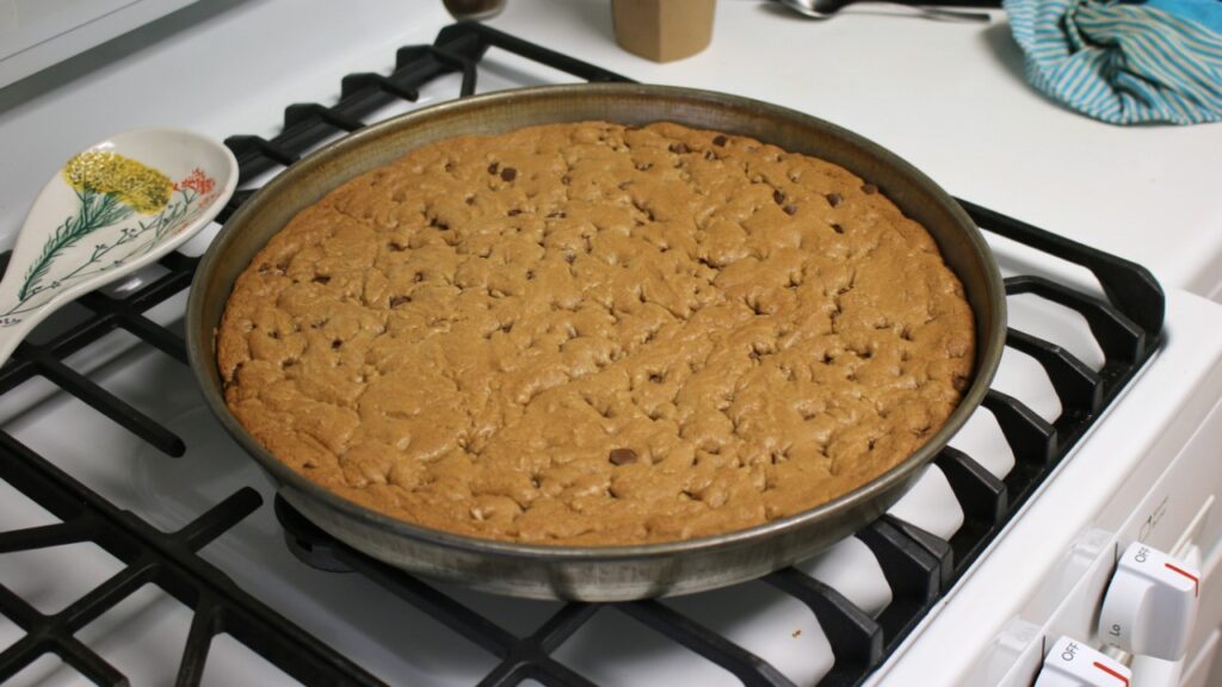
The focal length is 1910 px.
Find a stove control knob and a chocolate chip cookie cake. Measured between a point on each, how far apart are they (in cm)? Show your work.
Stove control knob: at (1150, 604), depth ≈ 81.0 cm
Chocolate chip cookie cake: at (596, 336), depth ≈ 82.9 cm
Offset in the image plane ≈ 26.2 cm
Depth offset = 82.9 - 81.0 = 1.9 cm
Total distance = √(offset in the image plane² + depth offset²) = √(26.2² + 1.9²) = 26.3 cm
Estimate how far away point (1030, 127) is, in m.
1.05
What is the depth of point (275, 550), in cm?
80.0
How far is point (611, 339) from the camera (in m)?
0.83
